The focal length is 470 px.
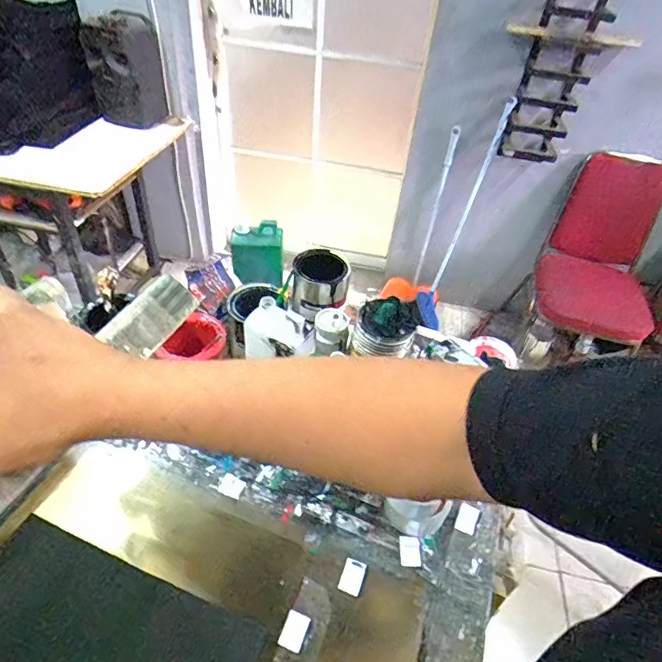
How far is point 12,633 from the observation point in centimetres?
57.4

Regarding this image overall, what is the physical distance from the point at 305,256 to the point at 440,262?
5.198 ft

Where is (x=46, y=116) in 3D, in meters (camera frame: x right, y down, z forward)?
(-1.060, -0.800, 1.733)

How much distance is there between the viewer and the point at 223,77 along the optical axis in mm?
2051

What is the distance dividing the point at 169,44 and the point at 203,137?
43.1 centimetres

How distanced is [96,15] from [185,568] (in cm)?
183.2

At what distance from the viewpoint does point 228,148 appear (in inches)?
91.19

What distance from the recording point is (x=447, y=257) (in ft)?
7.46

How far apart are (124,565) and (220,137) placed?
2085mm

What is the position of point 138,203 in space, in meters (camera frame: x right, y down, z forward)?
(-0.880, -0.584, 2.129)

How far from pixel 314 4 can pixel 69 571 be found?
2.01m

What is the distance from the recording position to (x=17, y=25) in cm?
156.6

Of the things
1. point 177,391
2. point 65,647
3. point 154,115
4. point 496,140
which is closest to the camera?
point 177,391

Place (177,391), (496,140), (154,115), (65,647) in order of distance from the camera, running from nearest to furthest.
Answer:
(177,391) → (65,647) → (496,140) → (154,115)

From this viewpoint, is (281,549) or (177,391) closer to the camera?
(177,391)

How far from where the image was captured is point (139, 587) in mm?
618

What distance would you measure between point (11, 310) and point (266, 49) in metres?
2.05

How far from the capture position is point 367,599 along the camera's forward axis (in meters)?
0.63

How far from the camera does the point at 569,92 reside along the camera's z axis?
1463 mm

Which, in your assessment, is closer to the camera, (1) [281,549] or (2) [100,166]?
(1) [281,549]

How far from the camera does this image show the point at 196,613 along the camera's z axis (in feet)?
2.01

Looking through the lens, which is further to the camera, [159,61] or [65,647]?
[159,61]

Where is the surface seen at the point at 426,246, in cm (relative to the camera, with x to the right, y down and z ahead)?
(46.0, -40.4, 223.7)
